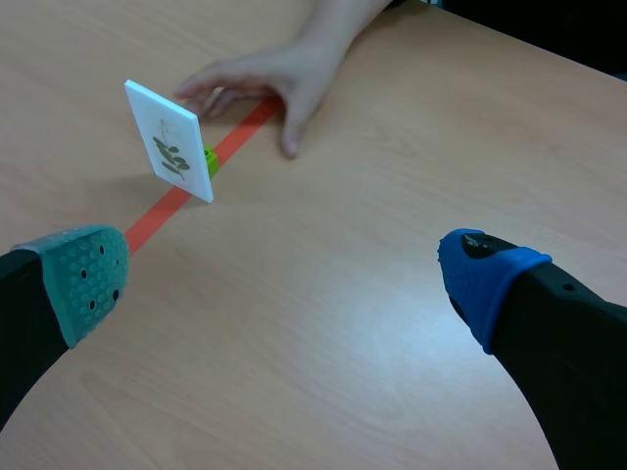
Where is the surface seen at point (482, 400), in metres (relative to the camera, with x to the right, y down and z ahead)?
(0.123, 0.128, 0.288)

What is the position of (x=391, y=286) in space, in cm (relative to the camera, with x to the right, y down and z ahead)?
(6.1, 4.6, 32.8)

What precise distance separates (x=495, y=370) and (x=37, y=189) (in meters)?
0.419

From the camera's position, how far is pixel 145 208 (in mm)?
339

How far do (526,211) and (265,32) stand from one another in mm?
380

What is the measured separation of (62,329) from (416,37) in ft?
1.819

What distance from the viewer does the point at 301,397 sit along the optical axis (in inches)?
10.83

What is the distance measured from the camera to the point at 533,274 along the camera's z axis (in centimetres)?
8.0

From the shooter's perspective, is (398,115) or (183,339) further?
(398,115)

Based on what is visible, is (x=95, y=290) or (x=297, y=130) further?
(x=297, y=130)

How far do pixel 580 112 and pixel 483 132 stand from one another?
0.497 feet

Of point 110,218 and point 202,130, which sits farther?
point 202,130

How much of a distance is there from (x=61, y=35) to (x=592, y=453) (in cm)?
58.7

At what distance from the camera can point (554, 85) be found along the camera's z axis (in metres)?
0.500

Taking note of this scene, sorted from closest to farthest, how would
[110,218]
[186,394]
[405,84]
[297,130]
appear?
[186,394], [110,218], [297,130], [405,84]

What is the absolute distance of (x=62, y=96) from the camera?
1.304 feet

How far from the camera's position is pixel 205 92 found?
0.389 metres

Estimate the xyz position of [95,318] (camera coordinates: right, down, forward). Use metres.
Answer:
(-0.058, 0.022, 0.099)

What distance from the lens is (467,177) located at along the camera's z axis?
0.401m

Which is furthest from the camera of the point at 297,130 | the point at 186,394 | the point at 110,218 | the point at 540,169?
the point at 540,169

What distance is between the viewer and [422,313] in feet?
1.045

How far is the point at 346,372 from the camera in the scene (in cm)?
28.8

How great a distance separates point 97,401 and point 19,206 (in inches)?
7.44
